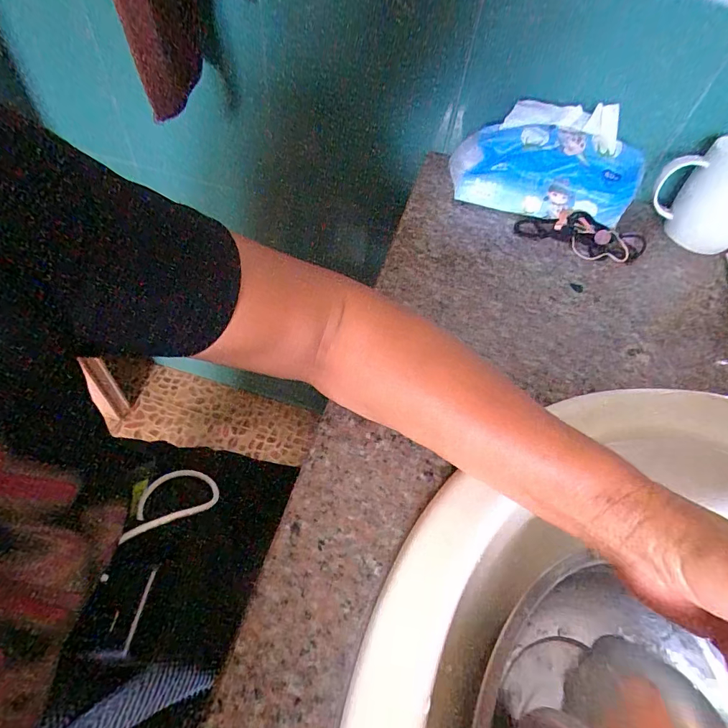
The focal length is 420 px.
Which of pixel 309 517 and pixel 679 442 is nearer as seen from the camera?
pixel 309 517

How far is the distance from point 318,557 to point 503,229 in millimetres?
386

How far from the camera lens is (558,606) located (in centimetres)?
32.1

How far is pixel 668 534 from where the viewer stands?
0.189 m

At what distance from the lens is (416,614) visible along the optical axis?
0.768 feet

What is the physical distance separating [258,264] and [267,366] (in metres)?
0.070

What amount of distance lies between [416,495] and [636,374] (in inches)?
8.93

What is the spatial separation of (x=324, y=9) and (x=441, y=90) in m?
0.317

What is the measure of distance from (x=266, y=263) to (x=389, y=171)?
0.579ft

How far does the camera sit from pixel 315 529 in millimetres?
262

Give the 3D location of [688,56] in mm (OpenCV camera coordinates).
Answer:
(326, -309, 420)

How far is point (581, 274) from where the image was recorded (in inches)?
16.92

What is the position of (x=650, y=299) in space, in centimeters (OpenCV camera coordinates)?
(28.6, -6.4, 41.7)

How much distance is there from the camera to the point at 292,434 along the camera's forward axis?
1146 mm

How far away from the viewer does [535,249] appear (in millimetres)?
455

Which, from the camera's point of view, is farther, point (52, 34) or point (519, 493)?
point (52, 34)

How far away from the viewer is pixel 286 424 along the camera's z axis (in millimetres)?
1160

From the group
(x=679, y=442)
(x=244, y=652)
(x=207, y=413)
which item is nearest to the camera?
(x=244, y=652)

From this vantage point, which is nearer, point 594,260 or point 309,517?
point 309,517

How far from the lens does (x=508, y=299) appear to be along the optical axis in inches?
15.87

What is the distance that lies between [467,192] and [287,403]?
33.28 inches

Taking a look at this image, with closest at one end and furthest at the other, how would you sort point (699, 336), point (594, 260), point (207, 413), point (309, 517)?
point (309, 517)
point (699, 336)
point (594, 260)
point (207, 413)

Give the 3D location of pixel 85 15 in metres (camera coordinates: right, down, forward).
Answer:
(-0.286, -0.358, 0.431)
